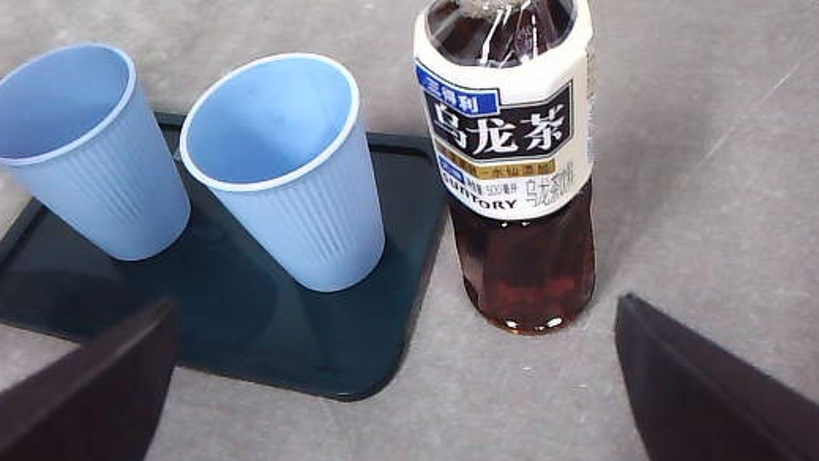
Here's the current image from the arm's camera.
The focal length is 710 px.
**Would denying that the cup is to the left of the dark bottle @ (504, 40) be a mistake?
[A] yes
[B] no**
[A]

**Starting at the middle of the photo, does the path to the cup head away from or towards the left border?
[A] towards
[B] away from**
[A]

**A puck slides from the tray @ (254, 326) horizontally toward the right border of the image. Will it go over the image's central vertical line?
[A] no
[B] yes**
[B]

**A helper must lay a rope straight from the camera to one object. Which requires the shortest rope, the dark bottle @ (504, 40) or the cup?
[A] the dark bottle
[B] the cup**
[A]

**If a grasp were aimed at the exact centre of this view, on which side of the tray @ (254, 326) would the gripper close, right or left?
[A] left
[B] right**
[B]

